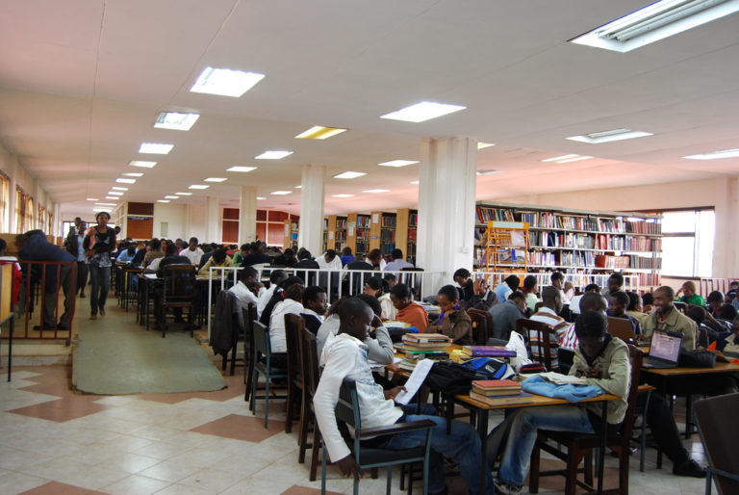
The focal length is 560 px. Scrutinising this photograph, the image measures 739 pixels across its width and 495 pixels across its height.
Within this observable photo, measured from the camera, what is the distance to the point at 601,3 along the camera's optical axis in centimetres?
371

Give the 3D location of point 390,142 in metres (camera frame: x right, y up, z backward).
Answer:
(0.35, 1.78, -9.44)

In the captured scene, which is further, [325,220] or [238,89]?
[325,220]

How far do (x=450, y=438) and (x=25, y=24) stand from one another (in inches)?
173

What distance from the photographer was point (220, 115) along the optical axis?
7.96 m

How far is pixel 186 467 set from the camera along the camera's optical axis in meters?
3.51

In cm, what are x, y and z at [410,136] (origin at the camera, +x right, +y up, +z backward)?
(64, 175, -877)

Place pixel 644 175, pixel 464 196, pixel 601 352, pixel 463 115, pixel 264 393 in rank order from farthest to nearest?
1. pixel 644 175
2. pixel 464 196
3. pixel 463 115
4. pixel 264 393
5. pixel 601 352

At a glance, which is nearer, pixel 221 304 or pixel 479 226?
pixel 221 304

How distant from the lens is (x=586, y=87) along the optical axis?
18.4ft

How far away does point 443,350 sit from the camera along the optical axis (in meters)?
3.66

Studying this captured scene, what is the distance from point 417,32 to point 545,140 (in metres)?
4.55

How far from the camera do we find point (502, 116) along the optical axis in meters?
6.95

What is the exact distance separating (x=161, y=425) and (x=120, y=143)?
780cm

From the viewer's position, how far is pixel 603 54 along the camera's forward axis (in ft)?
15.3

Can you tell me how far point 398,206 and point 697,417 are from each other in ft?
62.1

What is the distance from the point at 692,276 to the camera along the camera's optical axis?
1351cm

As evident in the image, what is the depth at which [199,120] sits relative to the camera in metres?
8.45

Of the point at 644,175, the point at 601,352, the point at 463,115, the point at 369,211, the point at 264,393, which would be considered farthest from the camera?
the point at 369,211

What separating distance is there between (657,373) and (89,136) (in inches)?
382

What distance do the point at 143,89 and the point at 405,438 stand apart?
5.09 metres

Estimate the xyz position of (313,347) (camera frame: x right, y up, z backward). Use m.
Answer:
(-0.32, -0.57, -3.18)

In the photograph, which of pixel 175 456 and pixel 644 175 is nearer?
pixel 175 456
